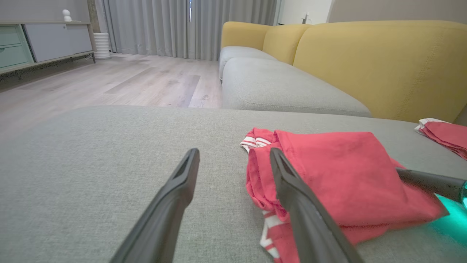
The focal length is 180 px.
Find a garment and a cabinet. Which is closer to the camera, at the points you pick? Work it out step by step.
Garment: pixel (339, 175), depth ~ 17.9 cm
Cabinet: pixel (40, 40), depth ~ 150.5 cm
Depths: 17.9 < 150.5
Closer: garment
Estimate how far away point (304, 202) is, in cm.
6.9
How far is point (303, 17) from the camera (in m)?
2.02
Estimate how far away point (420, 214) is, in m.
0.17
